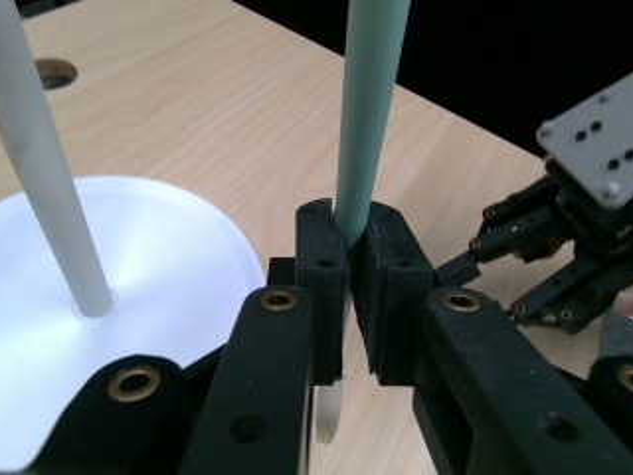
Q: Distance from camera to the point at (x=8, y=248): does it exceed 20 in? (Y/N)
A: N
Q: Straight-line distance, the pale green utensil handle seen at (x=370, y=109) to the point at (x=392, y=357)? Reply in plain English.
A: The vector from the pale green utensil handle seen at (x=370, y=109) to the point at (x=392, y=357) has a length of 2 in.
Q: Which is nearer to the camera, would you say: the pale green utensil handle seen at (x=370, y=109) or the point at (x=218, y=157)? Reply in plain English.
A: The pale green utensil handle seen at (x=370, y=109) and the point at (x=218, y=157) differ in depth, and the closer of them is the pale green utensil handle seen at (x=370, y=109).
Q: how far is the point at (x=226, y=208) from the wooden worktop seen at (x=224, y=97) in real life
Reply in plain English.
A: Going straight from the wooden worktop seen at (x=224, y=97) to the point at (x=226, y=208) covers 6 in.
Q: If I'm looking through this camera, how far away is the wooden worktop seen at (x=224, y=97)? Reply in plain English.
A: Judging by eye, the wooden worktop seen at (x=224, y=97) is 16 in from the camera.
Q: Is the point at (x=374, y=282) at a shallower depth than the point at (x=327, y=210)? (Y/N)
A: Y
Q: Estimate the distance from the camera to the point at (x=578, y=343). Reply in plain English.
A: The estimated depth of the point at (x=578, y=343) from the camera is 13 in.
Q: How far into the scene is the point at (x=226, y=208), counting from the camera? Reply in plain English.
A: Relative to the camera, the point at (x=226, y=208) sits at a depth of 13 in.
